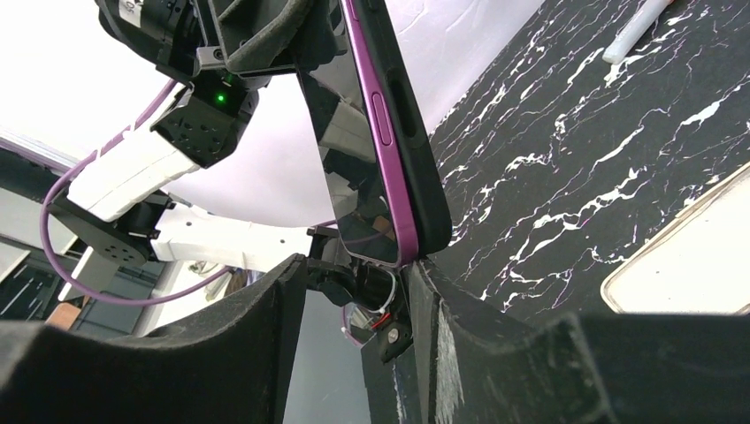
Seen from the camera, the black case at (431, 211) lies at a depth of thirteen centimetres.
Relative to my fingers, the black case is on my right.
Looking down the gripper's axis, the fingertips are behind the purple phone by four centimetres.
